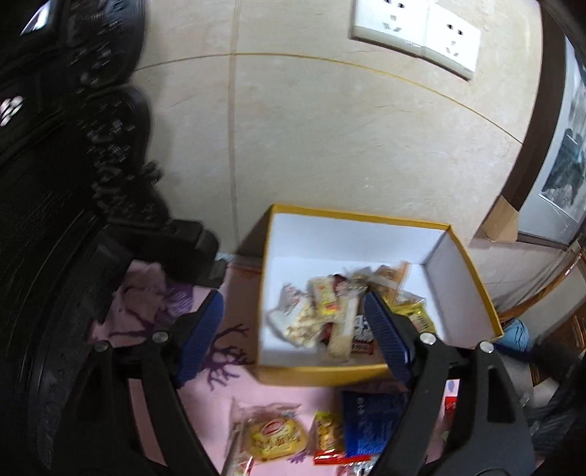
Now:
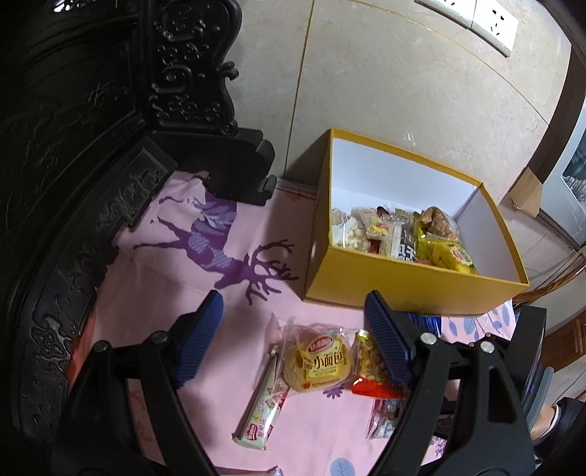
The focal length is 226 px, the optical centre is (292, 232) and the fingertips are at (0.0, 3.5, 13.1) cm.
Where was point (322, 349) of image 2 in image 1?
[274, 432]
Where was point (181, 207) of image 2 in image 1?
[143, 296]
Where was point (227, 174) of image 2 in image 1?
[178, 264]
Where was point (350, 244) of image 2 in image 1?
[301, 328]
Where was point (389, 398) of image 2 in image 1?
[354, 463]
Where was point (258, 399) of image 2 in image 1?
[229, 466]
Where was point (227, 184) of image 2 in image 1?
[181, 271]
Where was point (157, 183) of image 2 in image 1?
[117, 276]
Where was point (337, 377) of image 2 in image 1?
[291, 451]
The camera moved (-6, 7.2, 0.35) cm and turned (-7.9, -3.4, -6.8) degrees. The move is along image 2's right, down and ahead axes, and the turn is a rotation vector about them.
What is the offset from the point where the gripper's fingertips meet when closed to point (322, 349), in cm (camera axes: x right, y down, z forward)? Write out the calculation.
In image 1: (274, 432)
Lens distortion: too large to triangulate
Depth by eye ≈ 19.0 cm
Right of the camera ≈ 2.8 cm
Down from the camera ≈ 11.0 cm
From the fingertips = (right, down, depth) - fingertips = (2.8, 11.0, 19.0) - (0.0, 3.5, 13.1) = (2.8, 7.5, 5.9) cm
Between the fingers? no
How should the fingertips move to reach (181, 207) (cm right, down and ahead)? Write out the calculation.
In image 1: (143, 296)
Lens distortion: too large to triangulate
Depth by eye ≈ 31.9 cm
Right of the camera ≈ -17.3 cm
Down from the camera ≈ -3.9 cm
From the fingertips = (right, down, depth) - fingertips = (-17.3, -3.9, 31.9) - (0.0, 3.5, 13.1) = (-17.3, -7.4, 18.8) cm
Between the fingers? no
